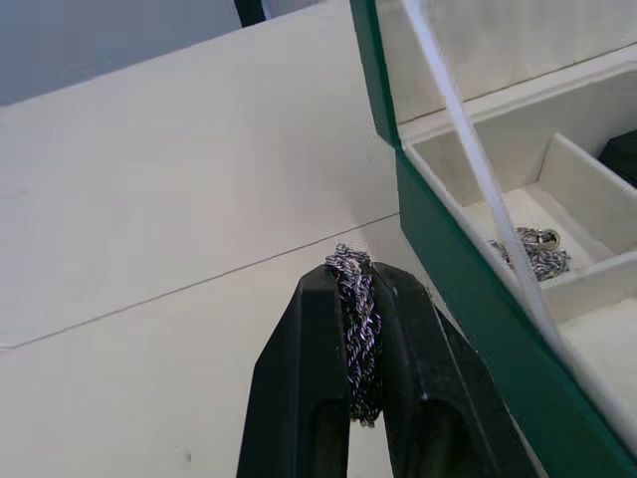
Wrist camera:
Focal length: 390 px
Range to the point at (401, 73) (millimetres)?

187

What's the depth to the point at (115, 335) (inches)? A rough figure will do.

9

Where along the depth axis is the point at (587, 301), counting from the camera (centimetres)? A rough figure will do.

16

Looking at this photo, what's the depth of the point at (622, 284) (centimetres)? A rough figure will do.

16

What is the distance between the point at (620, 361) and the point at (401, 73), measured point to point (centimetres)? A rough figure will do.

16

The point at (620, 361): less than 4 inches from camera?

No.

